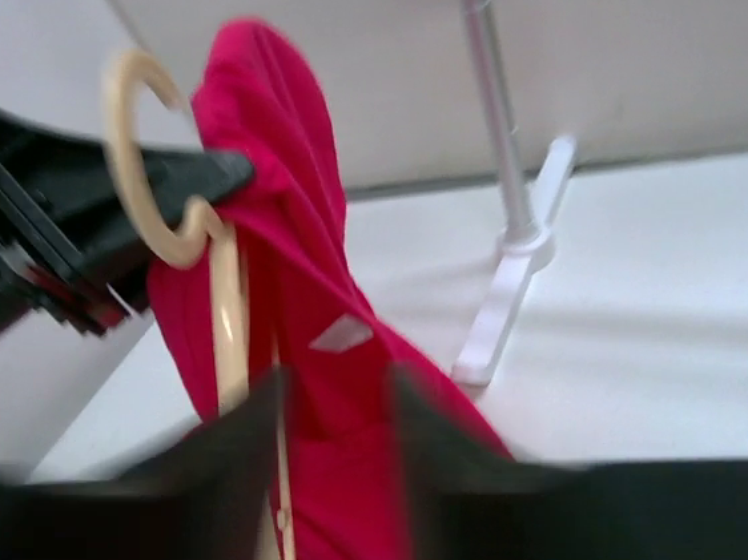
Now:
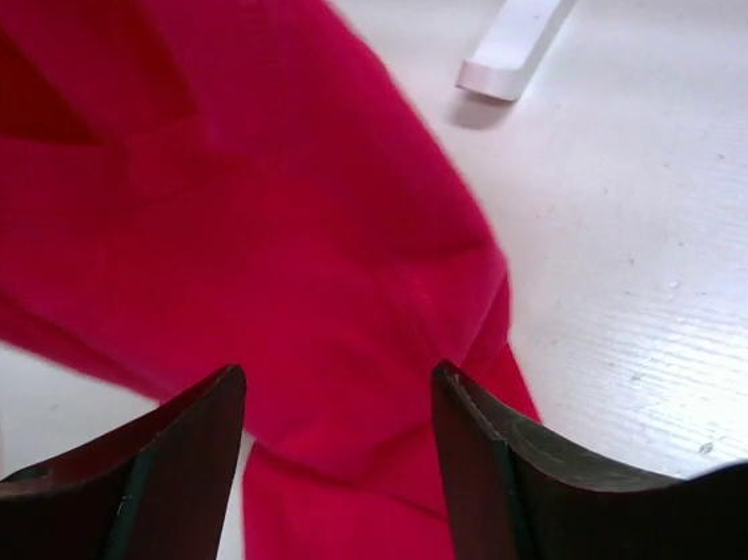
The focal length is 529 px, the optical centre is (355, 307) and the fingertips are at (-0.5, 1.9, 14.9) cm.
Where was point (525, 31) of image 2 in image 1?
[487, 342]
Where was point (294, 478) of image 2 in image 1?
out of view
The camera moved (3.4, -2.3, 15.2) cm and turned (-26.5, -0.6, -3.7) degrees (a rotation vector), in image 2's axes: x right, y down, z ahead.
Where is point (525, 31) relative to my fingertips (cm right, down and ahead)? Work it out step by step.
Same point in image 1: (487, 342)
Lens distortion: too large to triangulate
Depth ≈ 28.0 cm
Right of the camera ≈ 9.1 cm
Down from the camera ≈ -14.8 cm
Offset = (right, down, depth) - fingertips = (9.1, -14.8, 28.0) - (-0.5, 1.9, 14.9) = (9.6, -16.7, 13.1) cm
Would closing now pinch that exact spot? no
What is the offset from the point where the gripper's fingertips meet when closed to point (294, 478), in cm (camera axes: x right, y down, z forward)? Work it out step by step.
Same point in image 1: out of view, so can't triangulate
Depth ≈ 24.1 cm
Right of the camera = (x - centre x) * depth / focal length = (294 - 355) * 24.1 / 529 = -2.8 cm
Down from the camera = (y - centre y) * depth / focal length = (478 - 307) * 24.1 / 529 = 7.8 cm
Offset = (right, down, depth) - fingertips = (-2.8, 7.8, 24.1) - (-0.5, 1.9, 14.9) = (-2.3, 5.9, 9.2) cm
Would closing now pinch that exact spot? no
